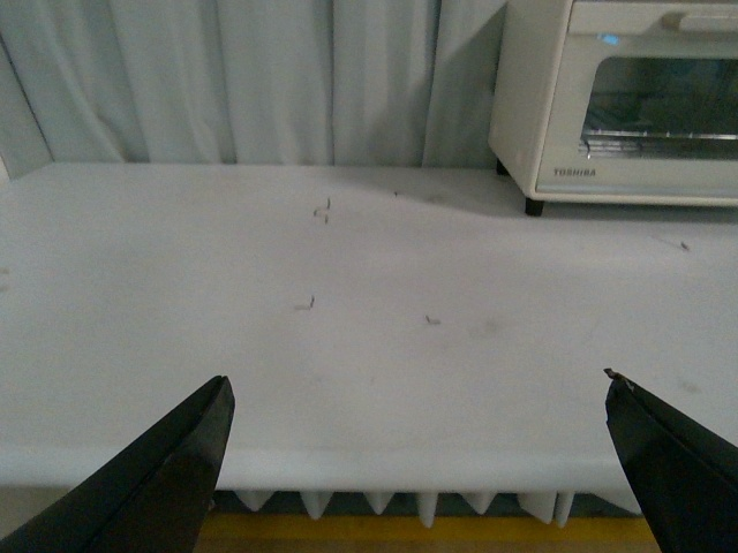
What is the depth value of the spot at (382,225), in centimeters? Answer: 53 centimeters
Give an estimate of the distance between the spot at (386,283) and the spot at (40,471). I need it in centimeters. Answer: 28 centimeters
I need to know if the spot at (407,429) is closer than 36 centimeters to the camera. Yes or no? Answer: yes
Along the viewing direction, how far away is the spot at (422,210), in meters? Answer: 0.57 meters
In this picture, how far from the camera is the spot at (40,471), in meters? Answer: 0.26 meters
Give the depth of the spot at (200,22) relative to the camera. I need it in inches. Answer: 22 inches
